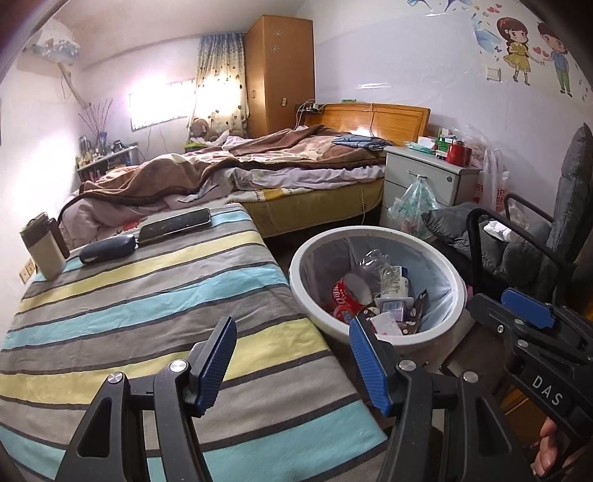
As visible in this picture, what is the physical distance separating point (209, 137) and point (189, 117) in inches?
15.11

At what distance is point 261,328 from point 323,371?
0.077 m

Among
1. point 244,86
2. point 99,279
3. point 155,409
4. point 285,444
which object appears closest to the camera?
point 155,409

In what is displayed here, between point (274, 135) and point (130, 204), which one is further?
point (274, 135)

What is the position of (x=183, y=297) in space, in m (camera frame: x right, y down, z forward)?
(-0.139, 0.068, 0.252)

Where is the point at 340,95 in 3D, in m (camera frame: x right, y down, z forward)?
(0.401, -1.361, 1.804)

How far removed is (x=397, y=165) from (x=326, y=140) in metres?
0.546

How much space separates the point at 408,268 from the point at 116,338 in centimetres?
44.4

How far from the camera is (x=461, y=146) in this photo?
0.684 m

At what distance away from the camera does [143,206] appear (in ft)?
2.550

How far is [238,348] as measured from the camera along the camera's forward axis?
0.196m

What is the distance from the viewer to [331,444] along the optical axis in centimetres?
11.6

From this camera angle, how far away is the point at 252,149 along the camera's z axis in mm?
1605

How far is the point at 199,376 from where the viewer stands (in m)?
0.066

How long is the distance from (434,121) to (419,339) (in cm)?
143.2

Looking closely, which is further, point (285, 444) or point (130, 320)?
point (130, 320)

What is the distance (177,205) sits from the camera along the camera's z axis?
0.811 metres

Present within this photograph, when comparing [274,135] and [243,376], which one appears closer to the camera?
[243,376]

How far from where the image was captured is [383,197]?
3.527 ft

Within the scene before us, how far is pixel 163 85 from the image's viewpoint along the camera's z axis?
196.9 cm

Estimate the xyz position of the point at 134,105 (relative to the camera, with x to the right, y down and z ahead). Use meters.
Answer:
(-1.939, -1.711, 1.910)

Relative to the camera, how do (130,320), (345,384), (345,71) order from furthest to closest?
(345,71) → (130,320) → (345,384)

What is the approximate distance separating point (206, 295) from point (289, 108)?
234.9 centimetres
